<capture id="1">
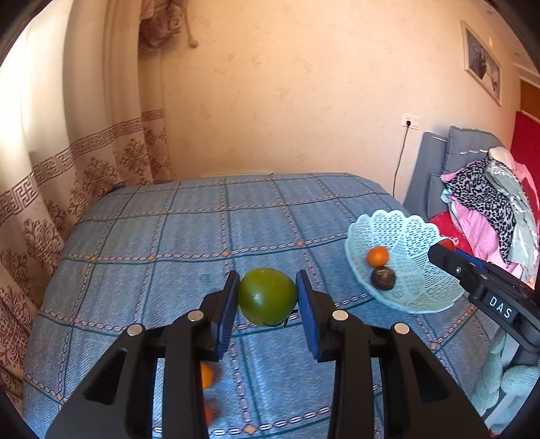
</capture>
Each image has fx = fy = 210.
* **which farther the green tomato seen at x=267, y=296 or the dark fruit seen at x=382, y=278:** the dark fruit
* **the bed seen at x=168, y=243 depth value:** 33.0 cm
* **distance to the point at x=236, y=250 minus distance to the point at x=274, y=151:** -78.6 cm
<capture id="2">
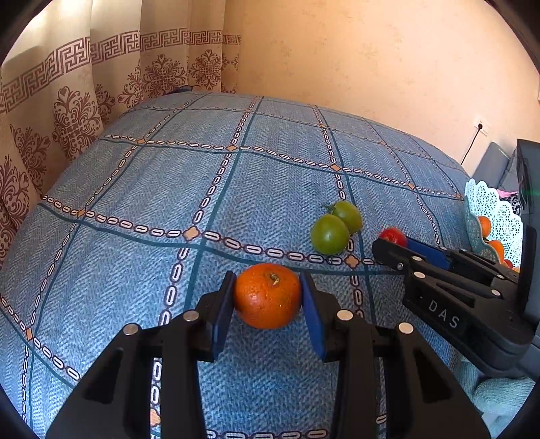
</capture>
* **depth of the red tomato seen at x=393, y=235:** 15.0 cm
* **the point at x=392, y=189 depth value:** 23.5 cm
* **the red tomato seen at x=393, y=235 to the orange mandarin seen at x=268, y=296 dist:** 12.0 cm
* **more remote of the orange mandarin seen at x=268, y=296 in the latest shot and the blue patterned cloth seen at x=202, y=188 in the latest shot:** the blue patterned cloth
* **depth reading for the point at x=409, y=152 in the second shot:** 33.2 cm
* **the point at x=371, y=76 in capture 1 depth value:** 89.0 cm
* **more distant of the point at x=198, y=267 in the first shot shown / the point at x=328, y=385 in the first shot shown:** the point at x=198, y=267 in the first shot shown
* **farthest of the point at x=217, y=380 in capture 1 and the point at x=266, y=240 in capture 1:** the point at x=266, y=240 in capture 1
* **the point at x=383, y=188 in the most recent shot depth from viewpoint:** 23.2 cm
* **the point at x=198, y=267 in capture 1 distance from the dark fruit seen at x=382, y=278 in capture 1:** 27.8 cm
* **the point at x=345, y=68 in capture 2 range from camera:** 75.3 cm
